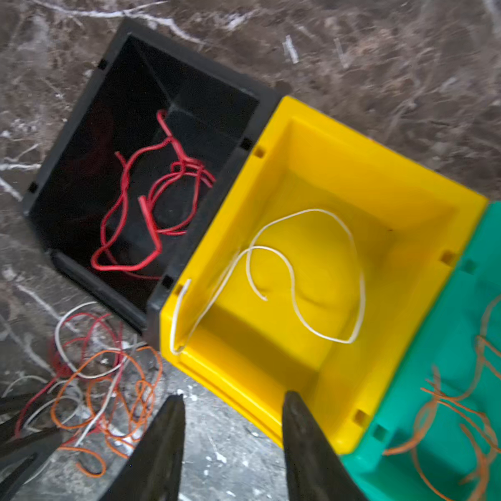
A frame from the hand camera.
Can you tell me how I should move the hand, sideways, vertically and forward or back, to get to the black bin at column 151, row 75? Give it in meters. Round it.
left by 0.06 m, up by 0.10 m, forward by 0.19 m
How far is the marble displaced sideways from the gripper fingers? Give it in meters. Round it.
right by 0.20 m
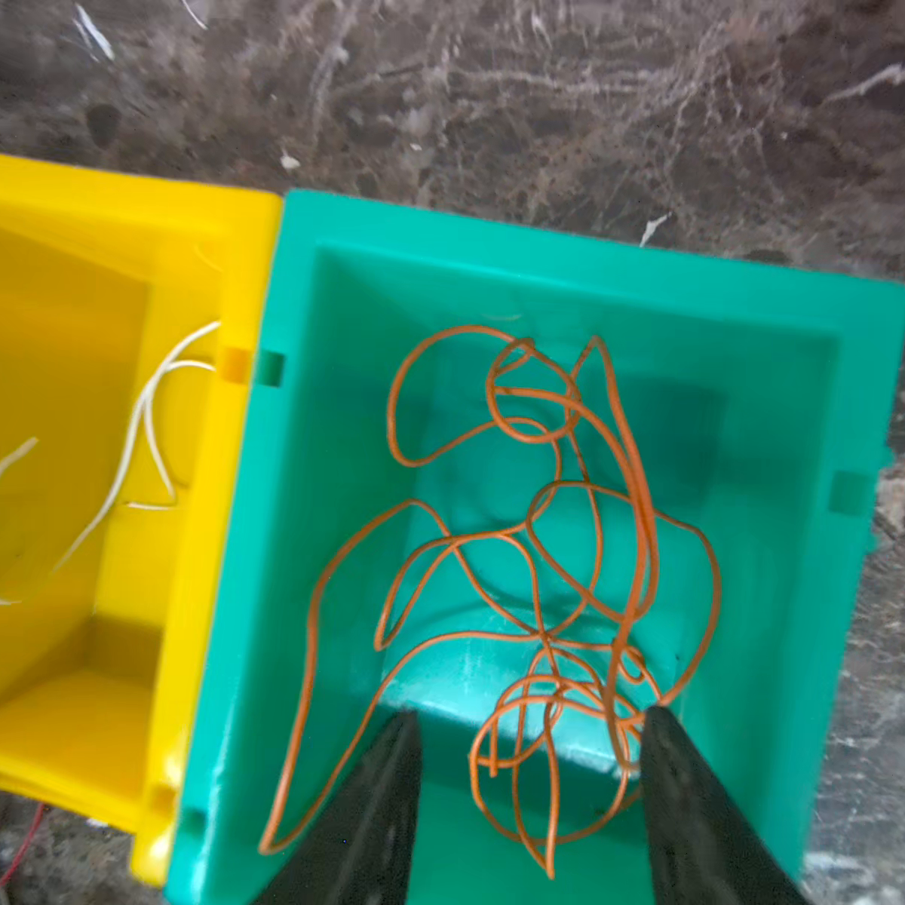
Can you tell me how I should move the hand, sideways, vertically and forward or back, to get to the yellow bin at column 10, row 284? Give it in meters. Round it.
left by 0.16 m, up by 0.06 m, forward by 0.09 m
